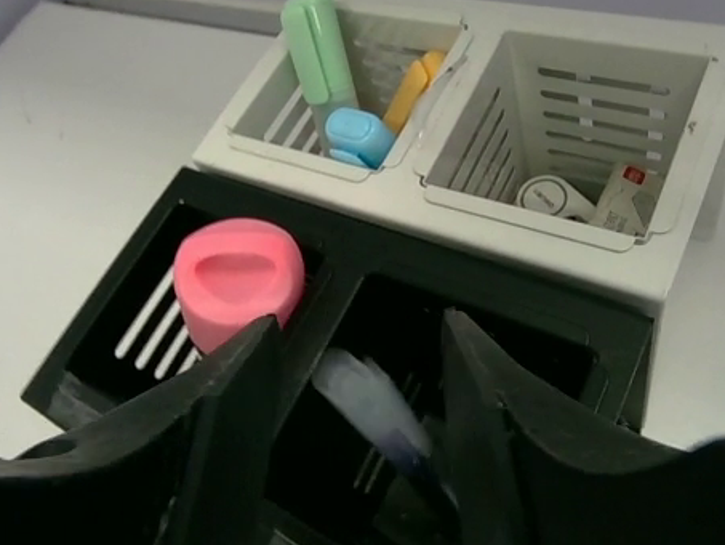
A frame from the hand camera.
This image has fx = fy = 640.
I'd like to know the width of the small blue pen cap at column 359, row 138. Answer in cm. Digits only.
2.5

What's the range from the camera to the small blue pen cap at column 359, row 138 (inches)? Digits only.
8.7

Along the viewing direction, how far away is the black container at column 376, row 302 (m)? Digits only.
0.212

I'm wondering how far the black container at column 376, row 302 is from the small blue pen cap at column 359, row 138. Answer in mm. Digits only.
58

